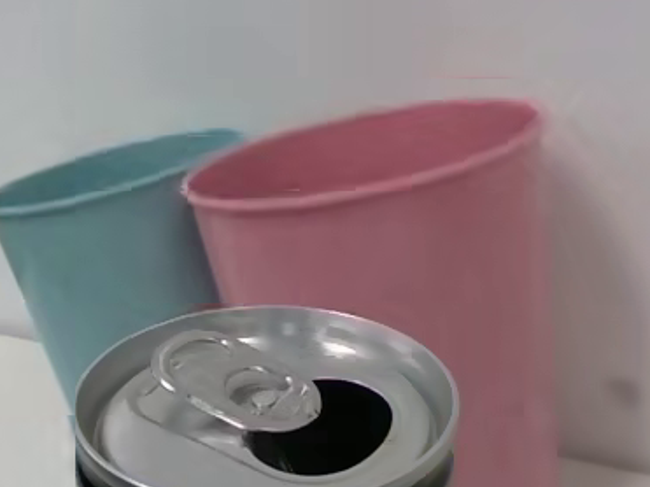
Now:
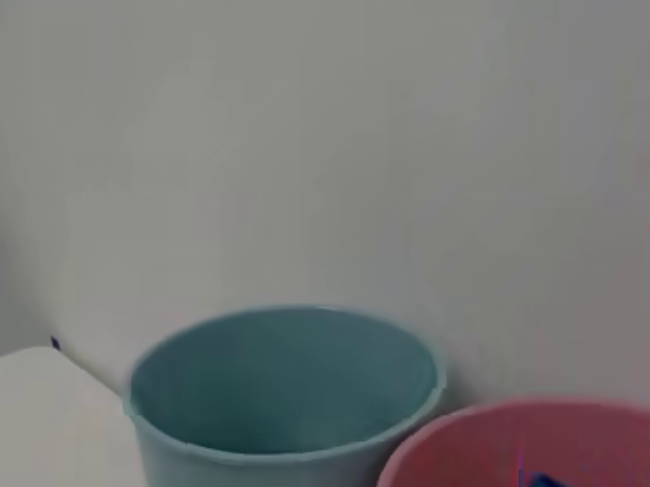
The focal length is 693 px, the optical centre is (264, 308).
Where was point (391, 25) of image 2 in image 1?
out of view
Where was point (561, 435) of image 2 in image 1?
[335, 146]
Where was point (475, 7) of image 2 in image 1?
out of view
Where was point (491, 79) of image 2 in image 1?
out of view
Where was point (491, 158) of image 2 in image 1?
out of view
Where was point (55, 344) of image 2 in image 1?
out of view
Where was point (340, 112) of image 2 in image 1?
out of view
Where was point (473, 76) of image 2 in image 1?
out of view
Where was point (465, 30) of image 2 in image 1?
out of view
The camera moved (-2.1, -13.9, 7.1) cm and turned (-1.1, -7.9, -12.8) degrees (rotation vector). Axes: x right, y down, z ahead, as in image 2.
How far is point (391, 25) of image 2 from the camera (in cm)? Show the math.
In image 1: out of view, so can't triangulate
Estimated depth ≈ 35.4 cm
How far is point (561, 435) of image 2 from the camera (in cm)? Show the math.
In image 1: (335, 146)
Lens distortion: small
With the camera's turn undone = (335, 146) rotated by (1.1, 7.9, 12.8) degrees = (471, 159)
Shift in y = 159 − 435 = -276 px
Pixels from centre = 159 − 308 = -149 px
Depth = (focal length × move down − pixels from centre × move ahead) / shift = (693 × (-13.9) − (-149) × 7.1) / (-276) = (-9632.7 − (-1057.9)) / (-276) = -8574.8 / (-276) = 31.1 cm
